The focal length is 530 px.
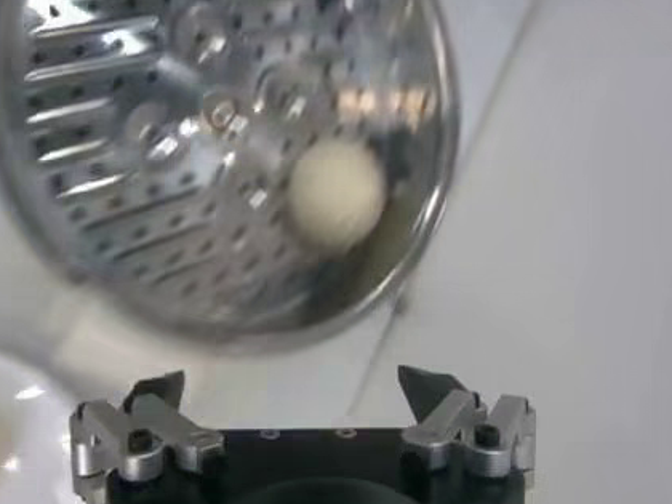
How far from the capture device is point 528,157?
0.641 m

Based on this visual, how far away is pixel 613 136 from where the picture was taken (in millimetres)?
593

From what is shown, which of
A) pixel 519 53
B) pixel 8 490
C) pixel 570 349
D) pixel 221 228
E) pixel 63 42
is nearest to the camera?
pixel 63 42

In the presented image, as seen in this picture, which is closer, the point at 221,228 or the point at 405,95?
the point at 221,228

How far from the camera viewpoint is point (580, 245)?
0.574 metres

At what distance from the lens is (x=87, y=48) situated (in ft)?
0.993

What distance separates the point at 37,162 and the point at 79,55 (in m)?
0.071

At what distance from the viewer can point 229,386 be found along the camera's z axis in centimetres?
51.4

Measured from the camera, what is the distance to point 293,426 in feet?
1.826

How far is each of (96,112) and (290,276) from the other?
16.8 cm

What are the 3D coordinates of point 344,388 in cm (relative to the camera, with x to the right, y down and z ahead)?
(0.8, 15.2, 59.1)

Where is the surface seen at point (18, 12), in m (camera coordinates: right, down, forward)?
(-0.175, -0.133, 0.272)

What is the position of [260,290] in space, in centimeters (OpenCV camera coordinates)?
(-5.4, 2.7, 36.6)

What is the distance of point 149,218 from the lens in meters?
0.326

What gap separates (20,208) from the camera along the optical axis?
277 mm

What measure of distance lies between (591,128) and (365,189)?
1.121 feet

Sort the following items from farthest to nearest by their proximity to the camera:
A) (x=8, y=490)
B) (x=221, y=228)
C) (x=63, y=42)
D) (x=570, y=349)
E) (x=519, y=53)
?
1. (x=519, y=53)
2. (x=570, y=349)
3. (x=8, y=490)
4. (x=221, y=228)
5. (x=63, y=42)

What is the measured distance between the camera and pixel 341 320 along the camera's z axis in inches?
13.19

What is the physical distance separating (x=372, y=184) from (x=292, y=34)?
0.123m

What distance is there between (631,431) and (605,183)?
265 millimetres

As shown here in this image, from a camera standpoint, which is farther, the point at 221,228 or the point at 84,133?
the point at 221,228

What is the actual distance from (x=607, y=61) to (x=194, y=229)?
528 mm

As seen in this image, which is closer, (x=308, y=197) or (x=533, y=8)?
(x=308, y=197)
